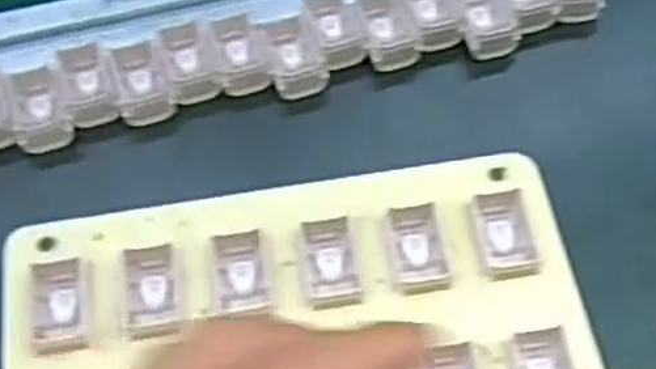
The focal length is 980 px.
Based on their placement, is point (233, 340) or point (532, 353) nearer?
point (233, 340)

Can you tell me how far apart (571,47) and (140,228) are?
0.208 meters

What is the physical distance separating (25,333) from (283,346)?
14.5 centimetres

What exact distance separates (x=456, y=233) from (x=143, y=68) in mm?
157

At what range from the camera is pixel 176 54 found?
424mm

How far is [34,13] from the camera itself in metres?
0.451

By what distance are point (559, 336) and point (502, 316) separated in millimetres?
21

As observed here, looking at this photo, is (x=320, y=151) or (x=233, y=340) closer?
(x=233, y=340)

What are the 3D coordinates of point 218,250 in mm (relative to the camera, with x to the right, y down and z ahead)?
(-39, 24, 353)

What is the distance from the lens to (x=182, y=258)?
350mm

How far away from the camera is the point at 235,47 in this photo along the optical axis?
426mm

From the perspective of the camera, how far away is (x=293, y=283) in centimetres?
34.8

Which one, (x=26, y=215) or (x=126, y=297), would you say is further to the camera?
(x=26, y=215)

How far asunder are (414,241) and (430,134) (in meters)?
0.076

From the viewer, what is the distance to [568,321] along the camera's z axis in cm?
33.7

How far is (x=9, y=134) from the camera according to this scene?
40.5 cm

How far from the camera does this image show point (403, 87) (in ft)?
1.423

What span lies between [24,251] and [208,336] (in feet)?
0.495

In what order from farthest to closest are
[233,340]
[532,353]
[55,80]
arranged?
[55,80], [532,353], [233,340]

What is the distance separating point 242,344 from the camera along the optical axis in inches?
9.01

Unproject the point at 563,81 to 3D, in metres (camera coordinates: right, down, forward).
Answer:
(0.103, -0.045, 0.427)

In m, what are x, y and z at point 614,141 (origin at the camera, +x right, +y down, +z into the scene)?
(0.119, -0.018, 0.405)

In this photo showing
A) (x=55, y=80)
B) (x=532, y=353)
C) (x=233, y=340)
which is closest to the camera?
(x=233, y=340)
